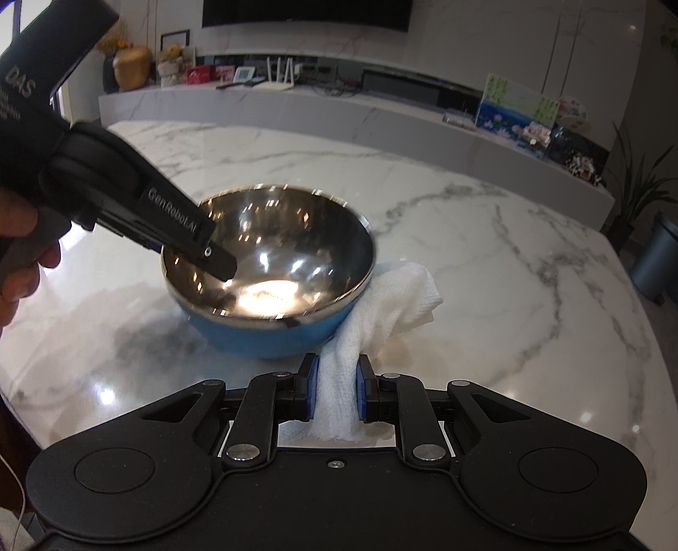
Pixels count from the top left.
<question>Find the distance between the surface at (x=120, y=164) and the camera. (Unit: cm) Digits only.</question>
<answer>8.3</answer>
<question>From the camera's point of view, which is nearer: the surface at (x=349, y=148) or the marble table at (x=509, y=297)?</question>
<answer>marble table at (x=509, y=297)</answer>
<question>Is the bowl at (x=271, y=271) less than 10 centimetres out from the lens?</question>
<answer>no</answer>
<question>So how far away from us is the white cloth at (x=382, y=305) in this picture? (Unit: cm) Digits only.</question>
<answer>15.3</answer>
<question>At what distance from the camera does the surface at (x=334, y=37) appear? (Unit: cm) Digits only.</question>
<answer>127.5</answer>
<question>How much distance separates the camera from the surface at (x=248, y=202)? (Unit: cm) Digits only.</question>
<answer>20.3</answer>
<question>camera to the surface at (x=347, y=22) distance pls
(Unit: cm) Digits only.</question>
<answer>114.1</answer>
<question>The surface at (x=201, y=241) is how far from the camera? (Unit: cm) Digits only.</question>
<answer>13.5</answer>
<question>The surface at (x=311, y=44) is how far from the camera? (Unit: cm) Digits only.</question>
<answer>133.6</answer>
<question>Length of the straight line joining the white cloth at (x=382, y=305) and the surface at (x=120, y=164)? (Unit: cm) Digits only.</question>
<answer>12.8</answer>
